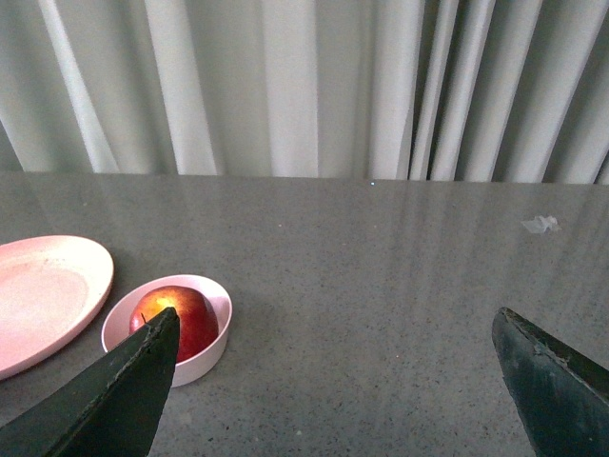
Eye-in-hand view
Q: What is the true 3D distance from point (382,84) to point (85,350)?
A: 55.8 cm.
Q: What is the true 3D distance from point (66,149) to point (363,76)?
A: 62.1 cm.
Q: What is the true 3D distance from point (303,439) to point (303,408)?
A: 2.7 cm.
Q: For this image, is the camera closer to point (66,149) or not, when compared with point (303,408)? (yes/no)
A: No.
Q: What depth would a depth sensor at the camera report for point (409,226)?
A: 58.9 cm.
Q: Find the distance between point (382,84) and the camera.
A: 61.9 cm.
